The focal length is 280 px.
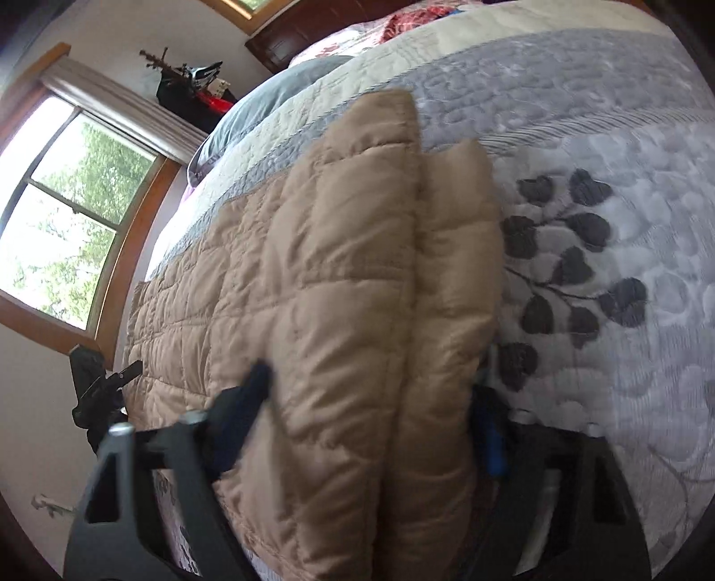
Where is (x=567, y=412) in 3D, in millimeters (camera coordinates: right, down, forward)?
(74, 42, 69)

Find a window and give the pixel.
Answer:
(68, 213)

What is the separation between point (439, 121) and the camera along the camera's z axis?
147mm

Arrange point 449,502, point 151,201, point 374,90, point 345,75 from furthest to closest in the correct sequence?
point 151,201, point 345,75, point 374,90, point 449,502

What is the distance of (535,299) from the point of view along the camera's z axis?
0.293 feet

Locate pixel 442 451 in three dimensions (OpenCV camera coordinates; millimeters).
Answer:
(25, 46, 69)

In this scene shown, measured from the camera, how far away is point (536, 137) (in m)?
0.103

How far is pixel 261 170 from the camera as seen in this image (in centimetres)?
28.7

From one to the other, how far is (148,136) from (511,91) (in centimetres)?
204.6

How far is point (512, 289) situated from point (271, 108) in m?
0.796

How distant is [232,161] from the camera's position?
1.352 feet

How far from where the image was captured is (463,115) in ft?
0.449

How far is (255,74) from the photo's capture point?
67.14 inches

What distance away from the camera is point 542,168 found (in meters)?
0.099

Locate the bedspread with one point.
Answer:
(626, 223)

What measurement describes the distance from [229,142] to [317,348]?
36.16 inches

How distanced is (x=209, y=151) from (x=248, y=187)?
2.438ft

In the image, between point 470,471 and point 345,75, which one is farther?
point 345,75

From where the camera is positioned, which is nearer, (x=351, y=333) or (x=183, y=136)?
(x=351, y=333)
